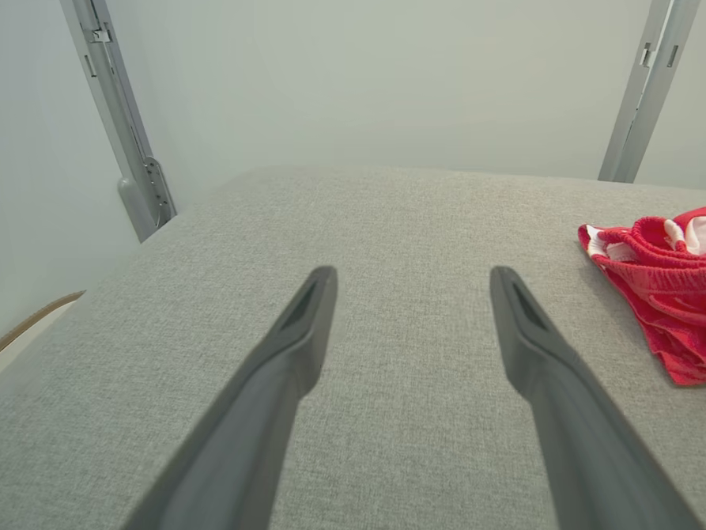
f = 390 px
Check whether the distance from the camera to the spot at (308, 528) exceeds 40 centimeters. Return JSON.
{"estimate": false}

Can you measure the spot at (271, 410) to the spot at (496, 414) (cm)? Return JSON.
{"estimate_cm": 17.6}

Find the depth of the spot at (311, 115). Give it in cm. Return JSON.
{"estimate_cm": 78.3}

Tell me how far into the scene the spot at (421, 279) sits, measured from the camera. Give it in cm. Return JSON.
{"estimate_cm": 29.7}

Judge whether the spot at (680, 185) lies more than 50 centimeters away from the camera. Return JSON.
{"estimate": true}

distance camera the spot at (496, 414)
Give it in cm. Return JSON.
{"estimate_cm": 20.8}

